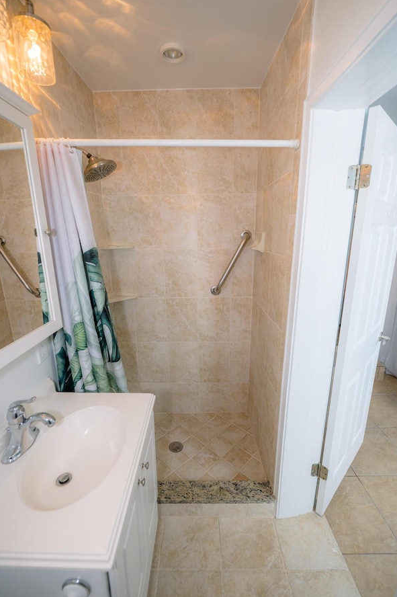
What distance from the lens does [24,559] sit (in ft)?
1.83

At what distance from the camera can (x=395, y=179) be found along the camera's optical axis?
1.17 meters

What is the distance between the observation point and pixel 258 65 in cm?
144

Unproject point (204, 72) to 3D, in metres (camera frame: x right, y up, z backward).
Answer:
(0.04, 1.36, -1.50)

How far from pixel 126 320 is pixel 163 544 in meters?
1.37

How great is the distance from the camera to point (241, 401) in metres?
2.15

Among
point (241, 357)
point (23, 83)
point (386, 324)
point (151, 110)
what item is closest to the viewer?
point (23, 83)

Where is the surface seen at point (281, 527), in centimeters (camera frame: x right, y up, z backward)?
(45, -122, -133)

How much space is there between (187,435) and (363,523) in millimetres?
1148

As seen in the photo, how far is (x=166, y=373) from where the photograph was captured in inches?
82.4

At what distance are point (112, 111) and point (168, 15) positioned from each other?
0.77 meters

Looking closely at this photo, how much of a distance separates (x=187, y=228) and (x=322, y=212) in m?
1.03

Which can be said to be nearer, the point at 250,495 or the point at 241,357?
the point at 250,495

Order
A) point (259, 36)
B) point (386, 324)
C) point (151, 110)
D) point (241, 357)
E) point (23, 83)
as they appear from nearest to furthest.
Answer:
point (23, 83), point (259, 36), point (151, 110), point (241, 357), point (386, 324)

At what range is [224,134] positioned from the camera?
1.73 meters

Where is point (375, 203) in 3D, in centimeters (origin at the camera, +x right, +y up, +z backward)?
(74, 39, -103)

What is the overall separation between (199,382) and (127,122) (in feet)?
6.69

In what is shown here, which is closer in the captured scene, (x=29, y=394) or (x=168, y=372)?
(x=29, y=394)

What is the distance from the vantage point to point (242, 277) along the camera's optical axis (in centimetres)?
191

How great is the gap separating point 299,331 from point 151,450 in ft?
2.80

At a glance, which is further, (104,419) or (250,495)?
(250,495)

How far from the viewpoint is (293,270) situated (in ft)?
3.58

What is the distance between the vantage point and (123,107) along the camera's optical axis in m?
1.70
